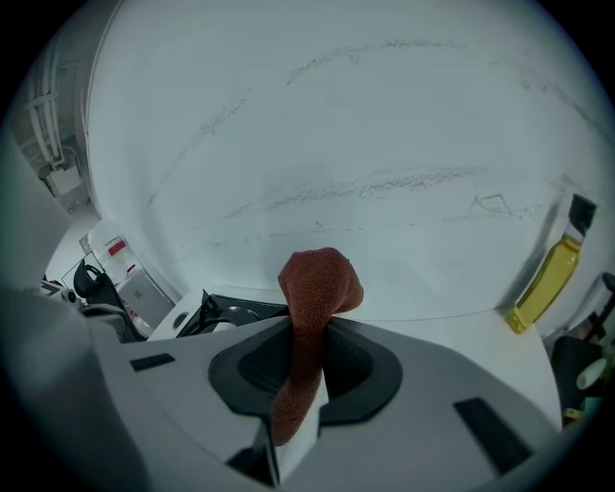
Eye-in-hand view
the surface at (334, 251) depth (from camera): 11 cm.
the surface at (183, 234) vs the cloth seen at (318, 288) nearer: The cloth seen at (318, 288).
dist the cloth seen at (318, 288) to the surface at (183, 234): 31 cm.
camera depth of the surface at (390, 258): 14 cm.
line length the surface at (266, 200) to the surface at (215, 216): 10 cm.
